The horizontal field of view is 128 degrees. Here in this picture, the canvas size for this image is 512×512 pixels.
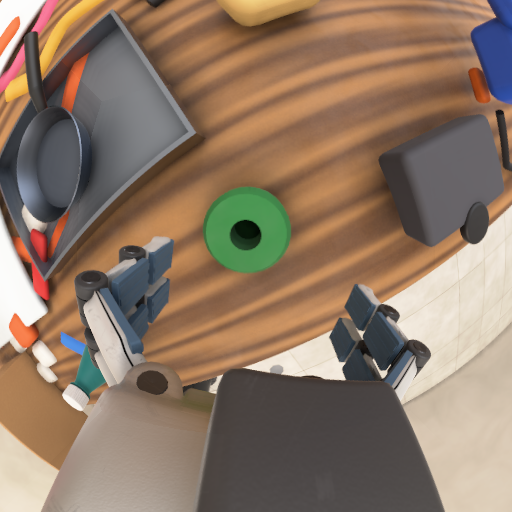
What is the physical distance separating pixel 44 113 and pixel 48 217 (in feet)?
0.437

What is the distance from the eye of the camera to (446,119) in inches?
6.92

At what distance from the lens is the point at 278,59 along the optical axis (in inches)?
6.72

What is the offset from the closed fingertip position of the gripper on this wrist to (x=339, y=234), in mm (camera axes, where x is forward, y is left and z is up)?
(87, -88, 49)

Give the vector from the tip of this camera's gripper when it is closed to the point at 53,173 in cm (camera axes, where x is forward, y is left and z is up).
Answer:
(5.4, 26.7, 13.3)

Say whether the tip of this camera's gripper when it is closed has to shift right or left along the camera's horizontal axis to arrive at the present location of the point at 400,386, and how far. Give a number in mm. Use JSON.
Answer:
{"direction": "right", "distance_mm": 51}

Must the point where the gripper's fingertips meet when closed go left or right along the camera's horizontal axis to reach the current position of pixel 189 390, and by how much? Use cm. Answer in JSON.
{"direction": "left", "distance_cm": 1.9}

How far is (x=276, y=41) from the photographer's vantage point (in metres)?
0.162

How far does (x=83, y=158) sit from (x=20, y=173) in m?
0.138

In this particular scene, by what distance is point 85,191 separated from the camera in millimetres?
217

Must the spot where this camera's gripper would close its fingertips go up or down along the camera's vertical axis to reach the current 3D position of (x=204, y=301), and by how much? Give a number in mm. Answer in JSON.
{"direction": "down", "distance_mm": 30}

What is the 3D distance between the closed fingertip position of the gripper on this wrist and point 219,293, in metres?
0.125

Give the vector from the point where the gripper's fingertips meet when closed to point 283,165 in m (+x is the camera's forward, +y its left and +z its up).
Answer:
(0.064, -0.025, 0.114)

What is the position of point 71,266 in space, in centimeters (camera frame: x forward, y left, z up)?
(25.9, 27.1, -1.5)

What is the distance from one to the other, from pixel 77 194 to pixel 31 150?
13.2cm

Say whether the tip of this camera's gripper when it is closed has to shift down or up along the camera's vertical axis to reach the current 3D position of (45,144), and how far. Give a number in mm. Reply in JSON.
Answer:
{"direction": "up", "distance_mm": 175}

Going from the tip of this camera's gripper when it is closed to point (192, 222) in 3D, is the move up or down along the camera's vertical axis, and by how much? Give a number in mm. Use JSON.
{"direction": "up", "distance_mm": 61}

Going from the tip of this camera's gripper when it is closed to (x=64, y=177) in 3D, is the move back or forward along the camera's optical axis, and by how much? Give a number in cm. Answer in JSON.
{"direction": "forward", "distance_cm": 5.7}

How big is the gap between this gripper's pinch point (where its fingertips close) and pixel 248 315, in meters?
0.134

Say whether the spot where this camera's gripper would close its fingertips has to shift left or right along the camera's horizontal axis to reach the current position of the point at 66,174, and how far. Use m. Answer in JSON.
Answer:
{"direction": "left", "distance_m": 0.239}
